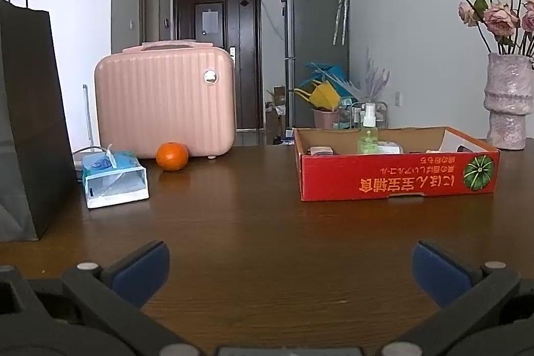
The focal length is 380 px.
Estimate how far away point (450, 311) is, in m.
0.071
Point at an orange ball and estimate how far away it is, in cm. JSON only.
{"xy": [173, 155], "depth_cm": 71.2}
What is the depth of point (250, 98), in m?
5.104
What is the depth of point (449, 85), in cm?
160.5
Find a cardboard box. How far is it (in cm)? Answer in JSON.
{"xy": [346, 176], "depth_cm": 55.5}
